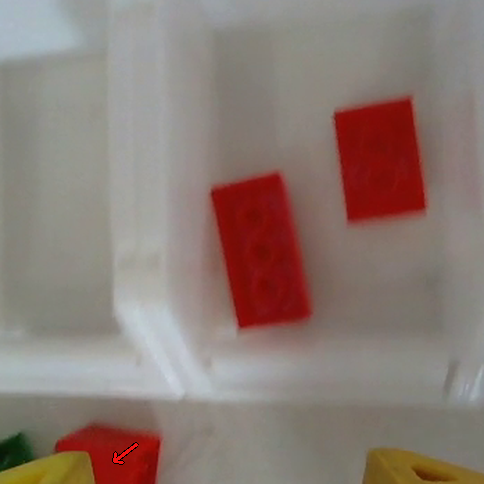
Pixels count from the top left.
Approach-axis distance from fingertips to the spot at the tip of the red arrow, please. The spot at the tip of the red arrow is 113 mm ahead.
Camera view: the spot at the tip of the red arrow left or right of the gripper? The answer is left.
